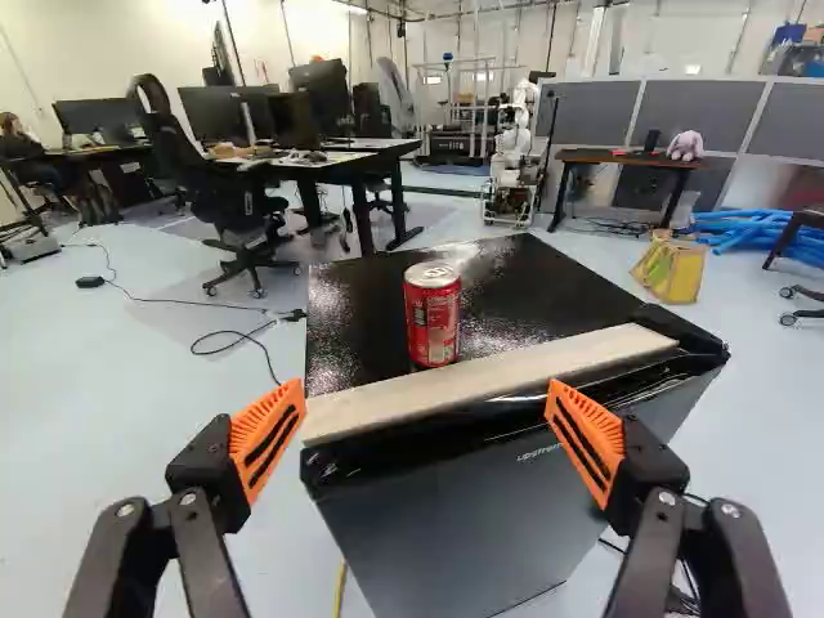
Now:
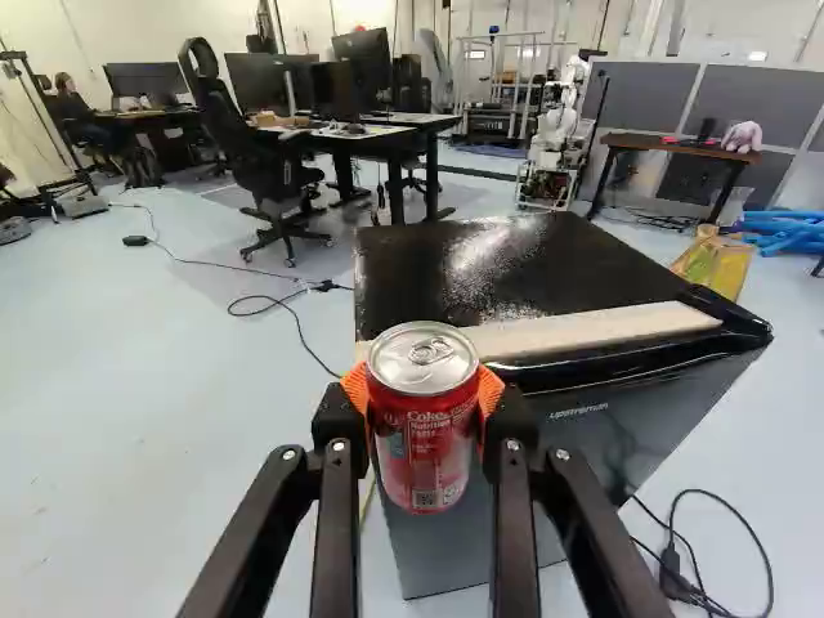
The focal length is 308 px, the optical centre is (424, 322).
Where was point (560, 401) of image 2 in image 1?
[527, 441]
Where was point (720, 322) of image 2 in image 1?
[677, 342]
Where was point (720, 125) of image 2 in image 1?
[664, 136]
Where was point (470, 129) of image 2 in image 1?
[433, 150]
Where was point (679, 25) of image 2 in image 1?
[618, 45]
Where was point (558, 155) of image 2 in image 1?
[517, 172]
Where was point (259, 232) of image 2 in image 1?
[223, 264]
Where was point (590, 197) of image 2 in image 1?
[551, 210]
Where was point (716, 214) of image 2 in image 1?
[668, 218]
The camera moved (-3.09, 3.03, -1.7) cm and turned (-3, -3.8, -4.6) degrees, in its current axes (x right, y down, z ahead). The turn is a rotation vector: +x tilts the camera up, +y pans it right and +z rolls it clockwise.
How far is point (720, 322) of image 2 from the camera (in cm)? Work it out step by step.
Same point in image 1: (677, 342)
Lens distortion: small
Corrected for the turn = (677, 342) rotated by (3, 3.8, 4.6) degrees = (710, 349)
Parallax in y = 349 - 322 = 27 px
Pixels from centre = 349 - 322 = 27 px
Depth = (focal length · move down - pixels from centre · move ahead) / parallax = (308 · 3.03 - 27 · (-1.7)) / 27 = (933.24 - (-45.9)) / 27 = 979.14 / 27 = 36.3 cm
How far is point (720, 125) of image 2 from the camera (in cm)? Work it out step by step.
Same point in image 1: (664, 136)
Lens distortion: too large to triangulate
Depth ≈ 244.7 cm
